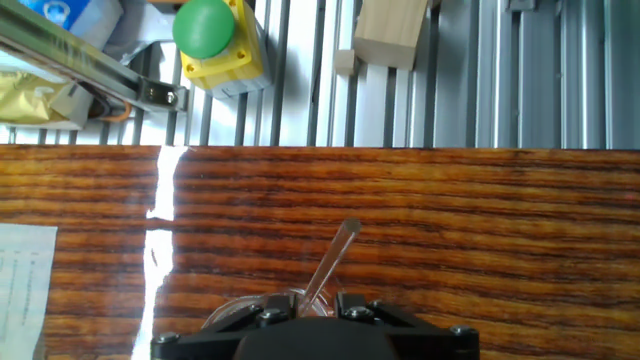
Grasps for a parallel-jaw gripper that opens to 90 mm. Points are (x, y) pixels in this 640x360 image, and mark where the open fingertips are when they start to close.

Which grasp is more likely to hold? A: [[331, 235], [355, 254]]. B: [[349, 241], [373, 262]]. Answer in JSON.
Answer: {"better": "A", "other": "finger_hits_object"}

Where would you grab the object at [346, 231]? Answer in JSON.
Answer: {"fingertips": [[323, 239], [349, 265]]}

